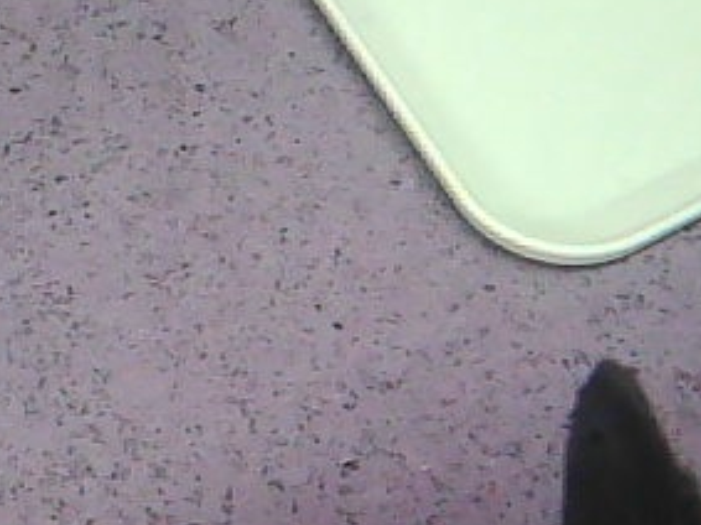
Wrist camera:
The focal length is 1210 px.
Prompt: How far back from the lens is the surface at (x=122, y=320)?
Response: Approx. 0.32 meters.

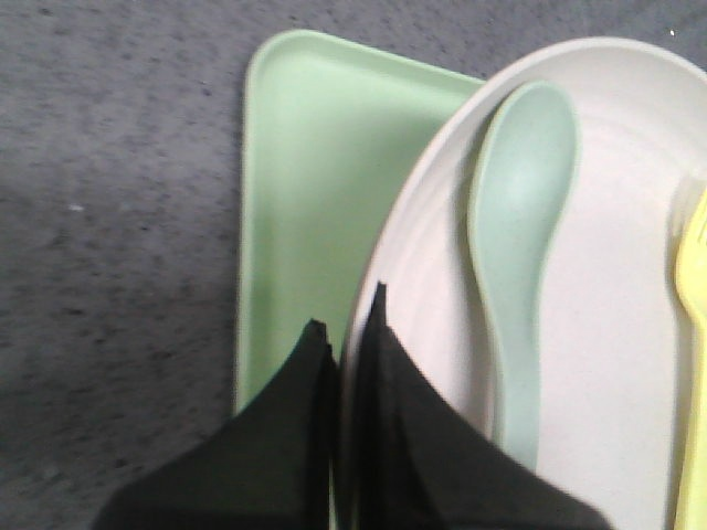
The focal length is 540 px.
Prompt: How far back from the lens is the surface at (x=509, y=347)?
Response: Approx. 0.16 meters.

